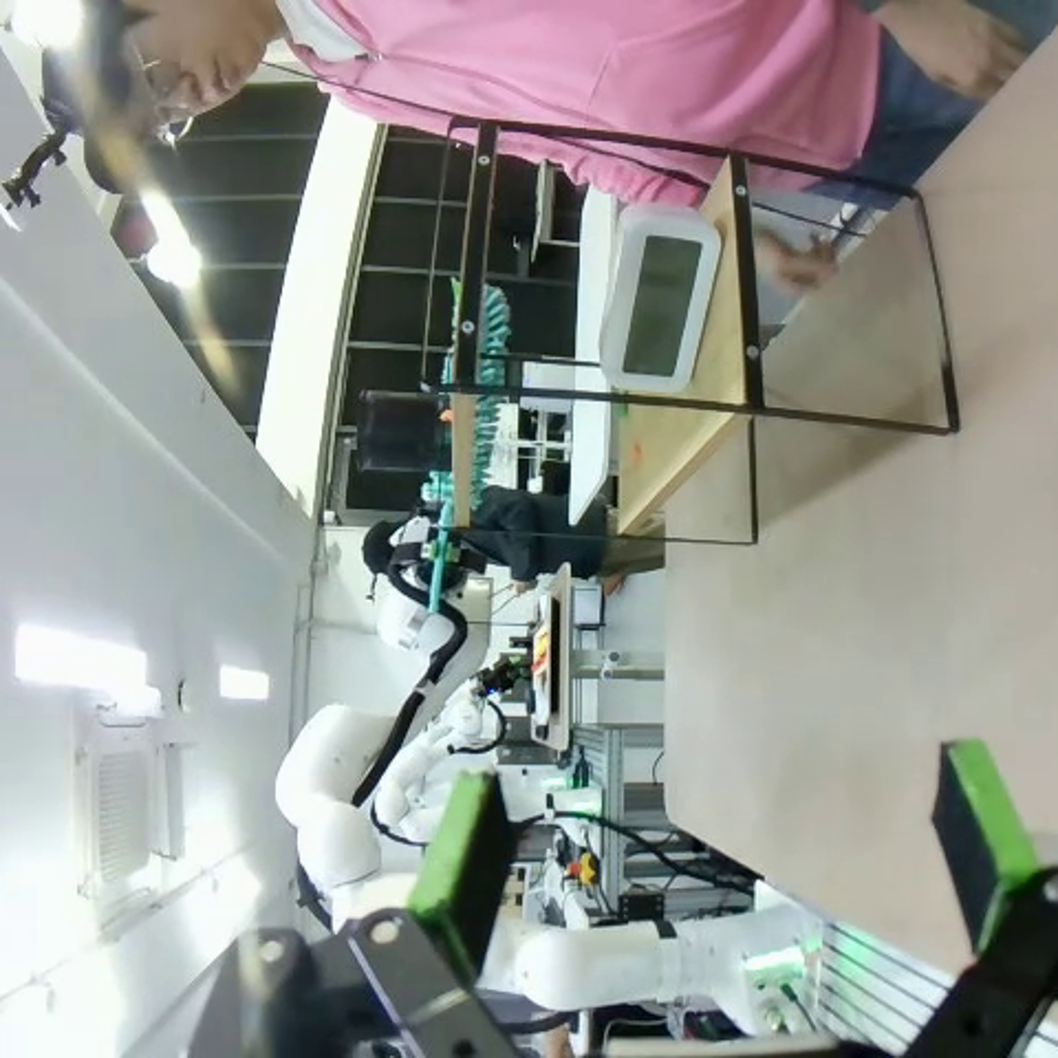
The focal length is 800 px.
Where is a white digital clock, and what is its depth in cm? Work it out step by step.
Pixel: (668, 243)
Endpoints: (612, 292), (706, 306)
Span in pixels = sqrt((706 - 612)**2 + (306 - 292)**2) = 95 px
Real span ~ 7.1 cm
Distance = focal length * real span / span in pixels = 800 * 7.1 / 95 = 59.8 cm
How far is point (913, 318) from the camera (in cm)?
57.9
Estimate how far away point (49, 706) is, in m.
2.180
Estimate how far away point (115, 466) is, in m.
2.698
